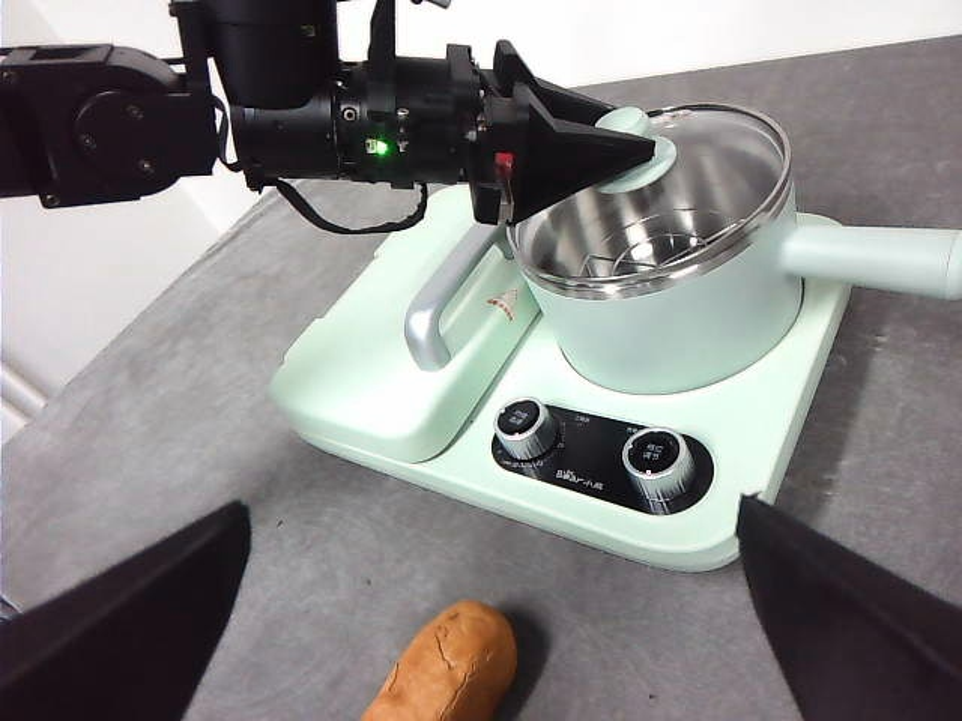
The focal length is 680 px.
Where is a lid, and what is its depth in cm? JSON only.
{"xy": [603, 244], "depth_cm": 43.8}
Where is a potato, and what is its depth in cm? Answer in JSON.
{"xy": [453, 675], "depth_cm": 33.5}
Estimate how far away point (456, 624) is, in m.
0.357
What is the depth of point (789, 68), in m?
0.675
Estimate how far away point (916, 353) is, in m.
0.407
